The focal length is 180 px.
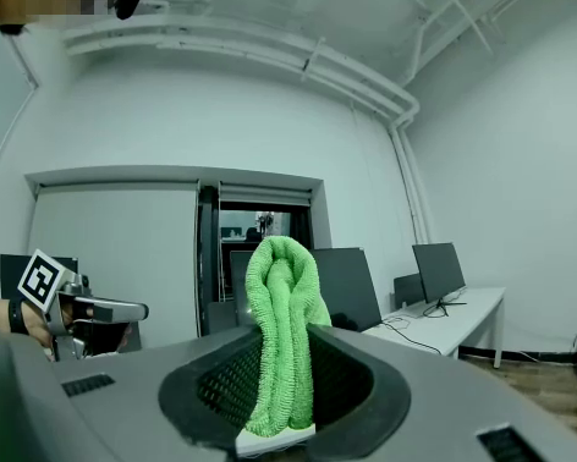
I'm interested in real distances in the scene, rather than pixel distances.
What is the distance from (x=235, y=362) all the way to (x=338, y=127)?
1889 millimetres

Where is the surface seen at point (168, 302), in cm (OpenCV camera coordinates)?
(-69.2, 40.6, 91.0)

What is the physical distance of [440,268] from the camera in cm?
104.1

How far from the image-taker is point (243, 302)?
1.768 ft

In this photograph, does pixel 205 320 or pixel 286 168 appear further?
pixel 286 168

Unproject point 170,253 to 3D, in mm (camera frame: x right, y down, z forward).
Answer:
(-699, 131, 983)

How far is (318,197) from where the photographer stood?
4.580ft

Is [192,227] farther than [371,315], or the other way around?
[192,227]

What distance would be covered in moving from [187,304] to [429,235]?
2178mm

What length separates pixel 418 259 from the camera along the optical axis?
3.248 feet

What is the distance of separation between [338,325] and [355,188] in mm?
1135

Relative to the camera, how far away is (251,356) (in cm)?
8.3

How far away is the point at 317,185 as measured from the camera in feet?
4.574

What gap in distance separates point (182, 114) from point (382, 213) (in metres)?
1.740

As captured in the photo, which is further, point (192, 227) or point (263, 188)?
point (263, 188)

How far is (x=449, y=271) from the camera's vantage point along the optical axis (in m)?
1.066

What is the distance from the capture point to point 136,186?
0.981 metres
